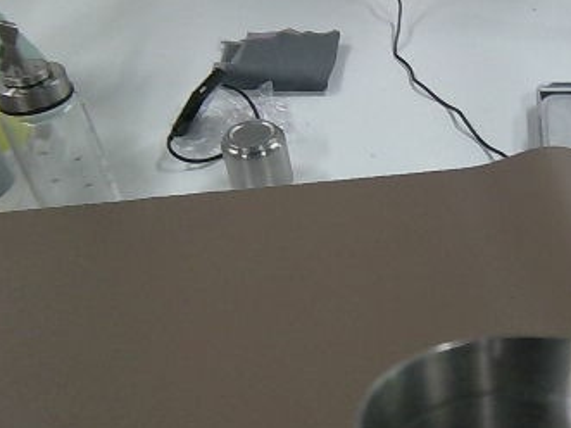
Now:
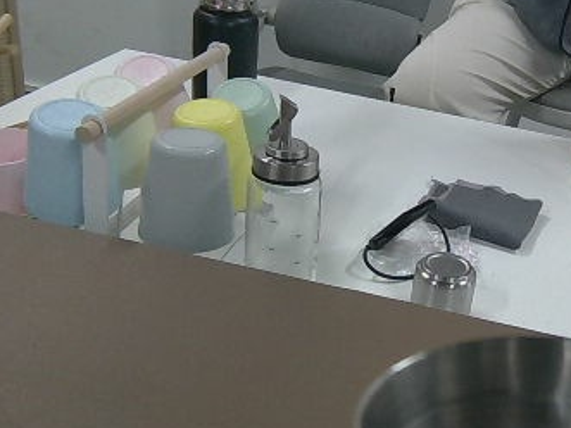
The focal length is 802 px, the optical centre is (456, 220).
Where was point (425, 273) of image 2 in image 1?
[232, 149]
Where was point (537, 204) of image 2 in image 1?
[334, 35]
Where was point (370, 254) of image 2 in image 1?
[174, 143]
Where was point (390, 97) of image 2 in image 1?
out of view
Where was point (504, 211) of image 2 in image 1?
[302, 53]
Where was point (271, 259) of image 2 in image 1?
[64, 189]
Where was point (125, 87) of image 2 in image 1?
out of view
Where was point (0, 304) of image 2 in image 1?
out of view
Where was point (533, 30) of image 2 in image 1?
out of view
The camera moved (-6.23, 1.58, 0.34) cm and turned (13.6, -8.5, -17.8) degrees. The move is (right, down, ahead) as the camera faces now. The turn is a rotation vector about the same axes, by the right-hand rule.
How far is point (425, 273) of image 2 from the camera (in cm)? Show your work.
Match in image 1: (232, 149)
Lens distortion: small
Without the rotation = (232, 149) rotated by (-13.6, 8.5, 17.8) degrees = (357, 292)
Shift in x = 357 - 425 = -68 px
Pixels from centre = 357 - 456 = -99 px
Depth = (focal length * move right - pixels from centre * move ahead) / shift = (802 * (-6.23) - (-99) * 0.34) / (-68) = (-4996.46 - (-33.66)) / (-68) = -4962.8 / (-68) = 73.0 cm
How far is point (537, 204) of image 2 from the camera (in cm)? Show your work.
Match in image 1: (334, 35)
Lens distortion: small
Without the rotation = (334, 35) rotated by (-13.6, 8.5, 17.8) degrees = (485, 217)
Shift in x = 485 - 537 = -52 px
Pixels from centre = 485 - 456 = 29 px
Depth = (focal length * move right - pixels from centre * move ahead) / shift = (802 * (-6.23) - 29 * 0.34) / (-52) = (-4996.46 - 9.86) / (-52) = -5006.32 / (-52) = 96.3 cm
